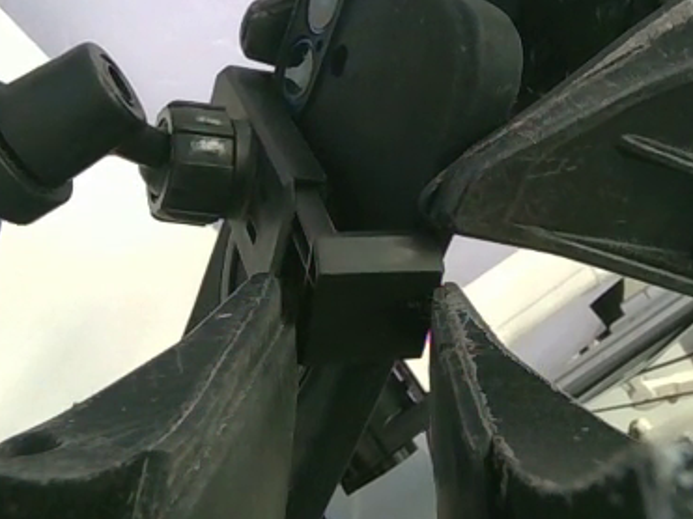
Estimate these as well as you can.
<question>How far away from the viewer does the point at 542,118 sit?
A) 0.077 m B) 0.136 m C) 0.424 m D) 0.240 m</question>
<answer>B)</answer>
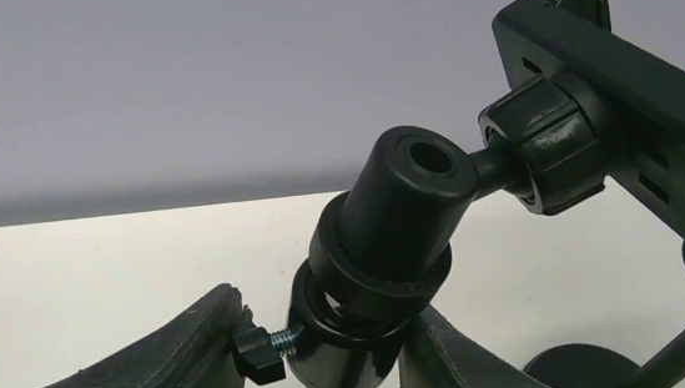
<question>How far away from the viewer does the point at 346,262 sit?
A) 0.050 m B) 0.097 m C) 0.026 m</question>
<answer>B)</answer>
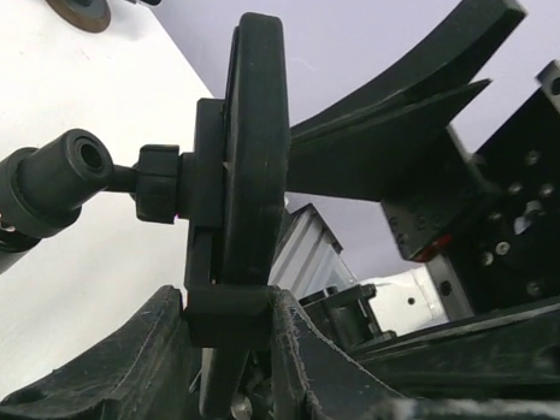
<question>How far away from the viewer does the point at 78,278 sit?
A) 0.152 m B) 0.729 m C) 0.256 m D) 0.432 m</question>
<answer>D)</answer>
